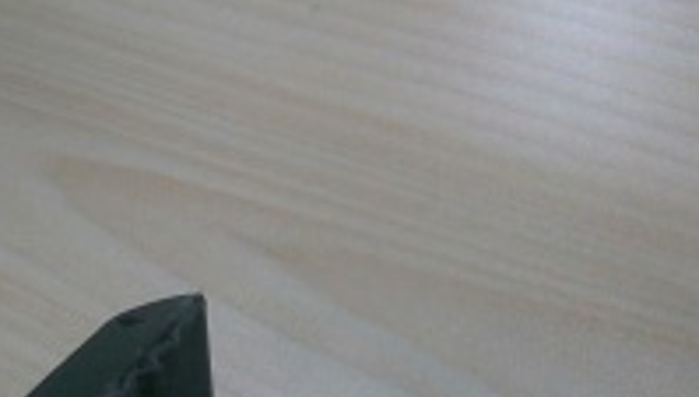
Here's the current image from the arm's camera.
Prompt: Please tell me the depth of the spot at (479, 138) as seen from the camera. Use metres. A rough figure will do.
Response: It's 0.16 m away.

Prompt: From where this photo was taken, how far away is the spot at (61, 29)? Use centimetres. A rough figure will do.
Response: Its depth is about 19 cm.

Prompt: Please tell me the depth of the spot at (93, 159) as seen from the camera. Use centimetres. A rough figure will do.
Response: Approximately 17 cm.

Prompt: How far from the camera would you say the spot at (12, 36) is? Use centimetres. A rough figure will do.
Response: The depth is 19 cm.

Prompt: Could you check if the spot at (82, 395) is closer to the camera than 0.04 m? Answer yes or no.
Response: No.

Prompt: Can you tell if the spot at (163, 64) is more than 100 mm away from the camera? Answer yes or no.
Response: Yes.

